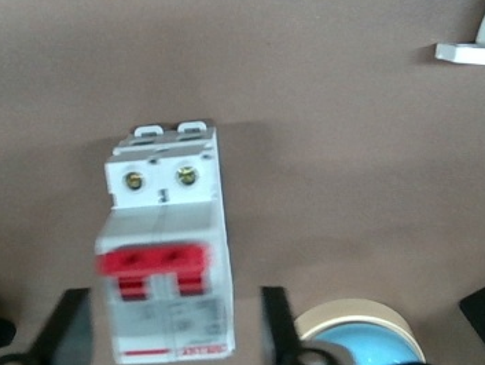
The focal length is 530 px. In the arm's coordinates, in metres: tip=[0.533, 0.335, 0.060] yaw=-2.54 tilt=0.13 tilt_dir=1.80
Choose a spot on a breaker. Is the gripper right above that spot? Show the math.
Breaker: pixel (165, 249)
Going straight down, the gripper lands at: (174, 312)
Gap right in the picture ≈ -0.002 m
Gap up in the picture ≈ 0.022 m
Picture right, in the arm's axes = (cos(yaw), sin(yaw)) = (cos(-2.54), sin(-2.54)) = (-0.824, -0.566)
Picture up, in the arm's axes = (-sin(yaw), cos(yaw)) = (0.566, -0.824)
Move = gap right × picture right + gap up × picture up = -0.002 × (-0.824, -0.566) + 0.022 × (0.566, -0.824) = (0.014, -0.017) m
New position = tip + move = (0.533, 0.335) + (0.014, -0.017) = (0.547, 0.318) m
Distance to move = √(0.014² + (-0.017)²) = 0.022 m
Lined up (within 0.02 m)? 0.022 ≥ 0.02, so no
